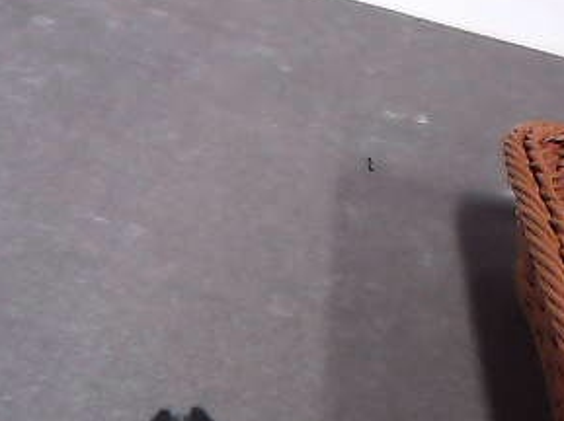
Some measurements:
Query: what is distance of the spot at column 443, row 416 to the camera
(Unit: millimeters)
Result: The camera is 328 mm from the spot at column 443, row 416.
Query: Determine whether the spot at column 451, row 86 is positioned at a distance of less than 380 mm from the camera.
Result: nope
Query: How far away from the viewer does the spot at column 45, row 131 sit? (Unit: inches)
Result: Maybe 16.7 in.
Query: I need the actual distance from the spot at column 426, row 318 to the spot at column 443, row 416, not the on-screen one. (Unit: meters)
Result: Estimated: 0.058 m.
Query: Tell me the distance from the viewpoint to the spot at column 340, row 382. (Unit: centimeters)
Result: It's about 32.7 cm away.
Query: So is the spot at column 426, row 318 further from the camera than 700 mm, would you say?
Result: nope
